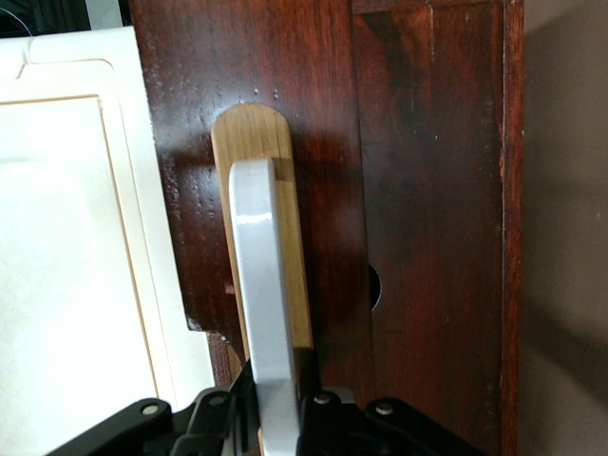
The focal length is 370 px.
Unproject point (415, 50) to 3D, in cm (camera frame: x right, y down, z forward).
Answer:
(6.2, -10.4, 20.8)

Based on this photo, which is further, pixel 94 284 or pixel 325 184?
pixel 94 284

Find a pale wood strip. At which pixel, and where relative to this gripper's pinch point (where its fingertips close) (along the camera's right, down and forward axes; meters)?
[252, 133], offset (-0.008, -0.089, -0.029)

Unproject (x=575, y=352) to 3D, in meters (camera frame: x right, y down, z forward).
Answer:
(0.143, 0.063, 0.195)

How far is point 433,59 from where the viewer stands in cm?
20.9

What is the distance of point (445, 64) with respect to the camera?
0.21 metres

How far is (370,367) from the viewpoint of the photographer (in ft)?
0.53

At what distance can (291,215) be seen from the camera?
13.8cm

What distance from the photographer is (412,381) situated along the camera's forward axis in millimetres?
253

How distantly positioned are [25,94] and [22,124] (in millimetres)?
18

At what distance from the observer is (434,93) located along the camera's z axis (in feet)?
0.70

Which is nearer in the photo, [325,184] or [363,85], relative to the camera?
[325,184]

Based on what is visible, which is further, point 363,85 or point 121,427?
point 363,85

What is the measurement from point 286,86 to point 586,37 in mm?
143

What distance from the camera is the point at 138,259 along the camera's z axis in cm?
23.5

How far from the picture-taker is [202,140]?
5.47 inches

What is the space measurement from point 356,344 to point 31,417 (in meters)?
0.25

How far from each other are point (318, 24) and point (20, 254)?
232 millimetres
